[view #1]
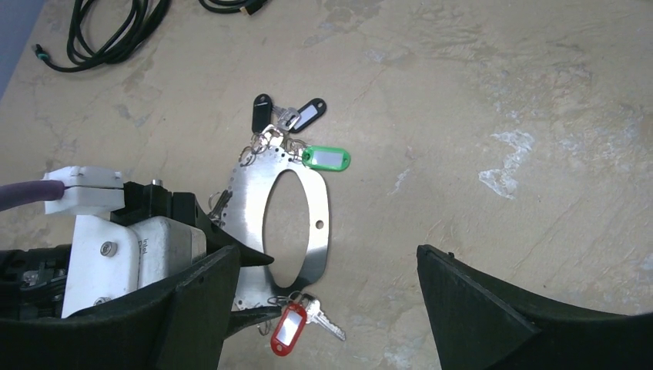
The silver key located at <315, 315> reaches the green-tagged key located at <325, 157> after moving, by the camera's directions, 0.008 m right, 0.143 m up and 0.032 m forward.
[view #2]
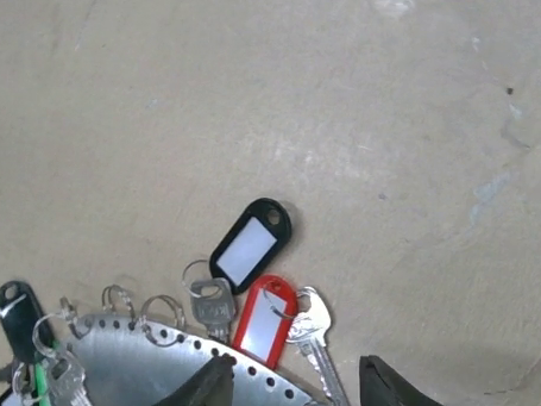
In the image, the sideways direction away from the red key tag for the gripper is right.
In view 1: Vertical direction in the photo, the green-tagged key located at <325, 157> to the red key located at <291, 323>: down.
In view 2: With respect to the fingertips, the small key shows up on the left side of the frame.
